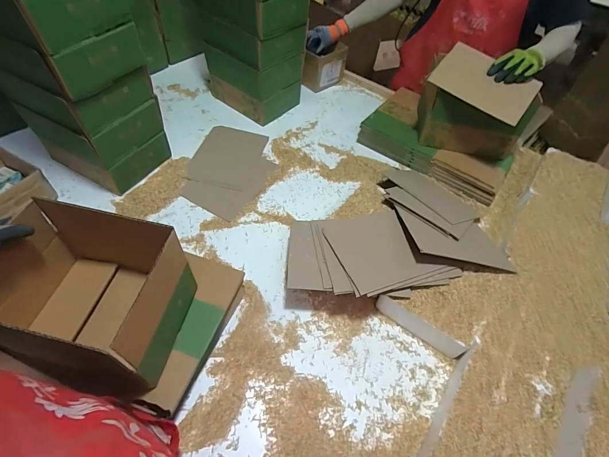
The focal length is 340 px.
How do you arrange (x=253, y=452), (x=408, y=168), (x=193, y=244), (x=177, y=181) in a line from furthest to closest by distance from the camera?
(x=408, y=168), (x=177, y=181), (x=193, y=244), (x=253, y=452)

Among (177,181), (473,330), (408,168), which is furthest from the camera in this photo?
(408,168)

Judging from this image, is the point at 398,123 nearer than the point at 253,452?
No

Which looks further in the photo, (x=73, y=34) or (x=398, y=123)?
(x=398, y=123)

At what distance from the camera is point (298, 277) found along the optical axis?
0.66 meters

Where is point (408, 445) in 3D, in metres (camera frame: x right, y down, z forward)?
(0.177, 0.368, 0.572)

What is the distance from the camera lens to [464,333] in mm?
630

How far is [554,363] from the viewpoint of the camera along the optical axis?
60.4 centimetres

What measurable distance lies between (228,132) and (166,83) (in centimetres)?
34.7

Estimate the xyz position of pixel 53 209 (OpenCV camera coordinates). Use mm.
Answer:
(-397, -30, 533)

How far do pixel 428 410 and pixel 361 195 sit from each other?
18.54 inches

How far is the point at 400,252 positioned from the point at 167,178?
2.030 feet

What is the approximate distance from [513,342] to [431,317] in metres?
0.15

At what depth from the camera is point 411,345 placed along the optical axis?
2.243 ft

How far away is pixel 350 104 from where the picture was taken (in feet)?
3.90

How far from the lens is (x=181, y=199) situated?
854 millimetres

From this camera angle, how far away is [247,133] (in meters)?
1.04

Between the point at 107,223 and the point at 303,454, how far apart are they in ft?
1.61

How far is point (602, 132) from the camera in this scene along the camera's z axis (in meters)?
2.07

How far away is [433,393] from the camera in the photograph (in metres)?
0.63

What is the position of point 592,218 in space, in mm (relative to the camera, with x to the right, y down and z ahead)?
(706, -25, 824)

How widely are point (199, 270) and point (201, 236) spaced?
13.8 cm

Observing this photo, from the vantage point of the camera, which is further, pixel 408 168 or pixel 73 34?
pixel 408 168
